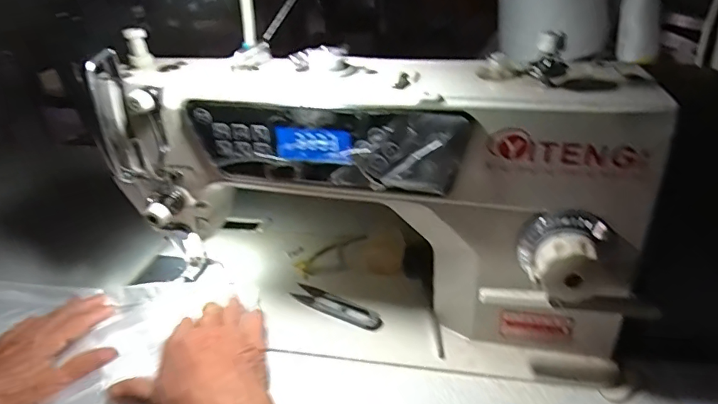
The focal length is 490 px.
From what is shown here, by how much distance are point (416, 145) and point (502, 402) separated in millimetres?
202

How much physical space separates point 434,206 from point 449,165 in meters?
0.04

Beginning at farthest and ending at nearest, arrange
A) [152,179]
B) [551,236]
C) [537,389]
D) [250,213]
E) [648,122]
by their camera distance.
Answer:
[250,213] → [152,179] → [537,389] → [551,236] → [648,122]

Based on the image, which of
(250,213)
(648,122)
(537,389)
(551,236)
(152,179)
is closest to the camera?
(648,122)

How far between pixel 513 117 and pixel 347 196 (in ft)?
0.45

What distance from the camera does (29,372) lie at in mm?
374

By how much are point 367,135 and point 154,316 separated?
0.28m

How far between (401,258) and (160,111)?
0.27 metres

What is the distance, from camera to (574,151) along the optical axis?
31.4 cm

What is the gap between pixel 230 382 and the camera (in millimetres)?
323

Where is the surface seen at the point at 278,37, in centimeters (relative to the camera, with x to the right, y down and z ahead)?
(-6.9, -14.2, 42.0)

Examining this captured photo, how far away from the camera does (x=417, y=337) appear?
420 mm

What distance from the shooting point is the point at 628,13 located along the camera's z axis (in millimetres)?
608

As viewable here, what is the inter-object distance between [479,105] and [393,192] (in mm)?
88

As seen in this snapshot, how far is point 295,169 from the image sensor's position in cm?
36.9

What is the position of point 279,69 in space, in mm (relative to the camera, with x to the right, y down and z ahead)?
(-68, -114, 419)

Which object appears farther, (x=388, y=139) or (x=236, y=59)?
(x=236, y=59)

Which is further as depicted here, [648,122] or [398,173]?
[398,173]

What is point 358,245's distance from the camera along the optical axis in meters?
0.55

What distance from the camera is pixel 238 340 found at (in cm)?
37.1

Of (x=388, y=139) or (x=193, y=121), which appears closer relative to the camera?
(x=388, y=139)

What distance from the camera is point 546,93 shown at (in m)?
0.32

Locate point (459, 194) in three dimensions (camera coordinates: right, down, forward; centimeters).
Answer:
(7.1, -0.6, 34.7)
